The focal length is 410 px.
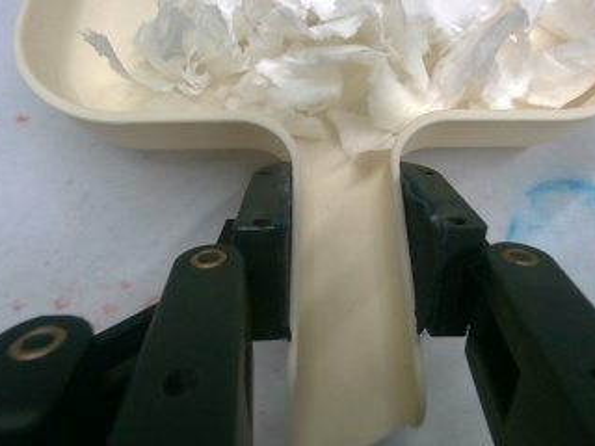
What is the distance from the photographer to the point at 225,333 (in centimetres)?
5.7

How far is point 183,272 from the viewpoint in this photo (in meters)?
0.07

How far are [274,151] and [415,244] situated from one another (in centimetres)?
4.3

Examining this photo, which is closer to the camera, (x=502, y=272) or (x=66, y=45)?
(x=502, y=272)

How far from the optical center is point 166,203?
0.421 feet

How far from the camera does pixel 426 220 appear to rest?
0.08 meters

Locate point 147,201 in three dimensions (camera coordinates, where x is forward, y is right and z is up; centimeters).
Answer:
(12.9, -4.6, 0.7)

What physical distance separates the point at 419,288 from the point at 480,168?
6.6 cm

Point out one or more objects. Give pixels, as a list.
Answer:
- smudged blue ring [584,231]

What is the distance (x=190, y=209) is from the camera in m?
0.13

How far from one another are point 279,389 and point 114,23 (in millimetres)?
119

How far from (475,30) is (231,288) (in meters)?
0.09

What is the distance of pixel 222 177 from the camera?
0.13m

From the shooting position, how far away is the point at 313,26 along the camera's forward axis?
0.334 feet

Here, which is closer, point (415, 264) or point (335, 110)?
point (415, 264)

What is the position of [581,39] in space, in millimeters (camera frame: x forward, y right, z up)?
(101, 75, 48)

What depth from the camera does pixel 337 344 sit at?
3.63 inches

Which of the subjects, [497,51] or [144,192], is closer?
[497,51]
